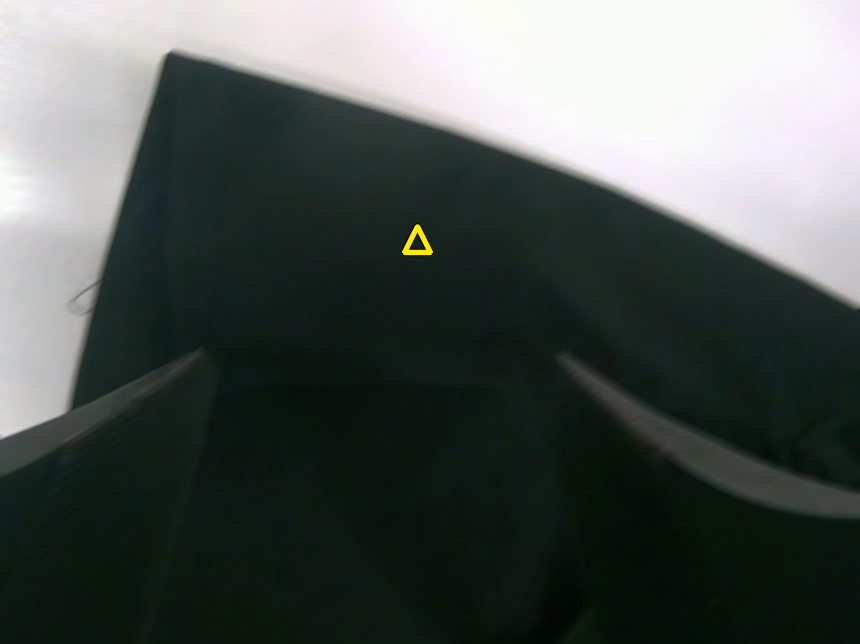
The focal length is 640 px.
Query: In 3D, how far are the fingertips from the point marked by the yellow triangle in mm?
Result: 118mm
